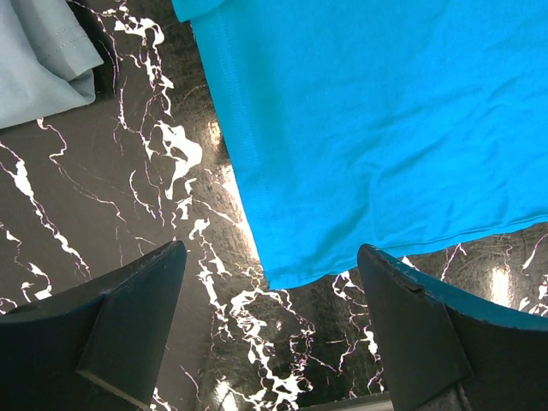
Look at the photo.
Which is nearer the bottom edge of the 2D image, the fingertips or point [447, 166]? The fingertips are nearer the bottom of the 2D image than point [447, 166].
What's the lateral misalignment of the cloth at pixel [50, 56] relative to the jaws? Looks like 12.9 centimeters to the left.
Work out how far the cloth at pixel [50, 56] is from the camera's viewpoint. It's 19.2 centimeters away.
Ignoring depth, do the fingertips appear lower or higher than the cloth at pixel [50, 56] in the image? In the image, the fingertips appear lower than the cloth at pixel [50, 56].
